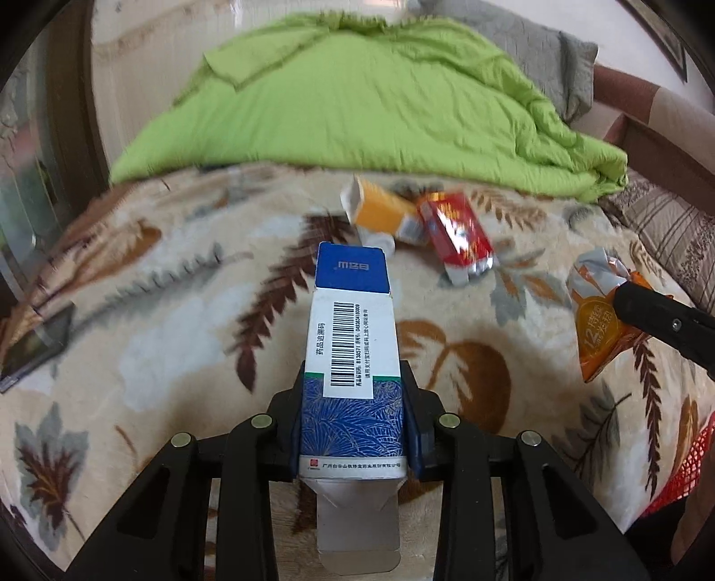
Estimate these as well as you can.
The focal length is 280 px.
Straight-line distance, the leaf-patterned blanket at (156, 313) to pixel (220, 449)?
[A] 1.9 inches [B] 7.2 inches [C] 1.0 inches [D] 3.7 inches
B
Pixel (393, 449) and pixel (211, 213): distance?
[A] 7.8 inches [B] 13.6 inches
B
Guess how far the leaf-patterned blanket at (156, 313) is from the lens.
[A] 1.7 inches [B] 4.6 inches [C] 2.8 inches [D] 7.5 inches
D
